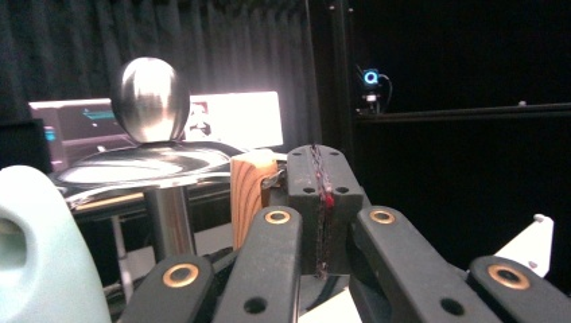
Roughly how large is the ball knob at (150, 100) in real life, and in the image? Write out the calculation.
Actual size ≈ 3.4 cm
Endpoints: (150, 58), (150, 141)
Size in pixels = 141 − 58 = 83 px
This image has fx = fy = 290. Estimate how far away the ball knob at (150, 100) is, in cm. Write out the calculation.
Distance from the camera = focal length × actual size / size in pixels = 290 × 3.4 / 83 = 11.9 cm
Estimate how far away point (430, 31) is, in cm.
117.5
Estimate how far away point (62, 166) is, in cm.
129.1
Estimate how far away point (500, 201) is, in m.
1.062
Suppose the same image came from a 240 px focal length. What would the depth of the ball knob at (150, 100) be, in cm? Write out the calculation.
Distance from the camera = focal length × actual size / size in pixels = 240 × 3.4 / 83 = 9.8 cm
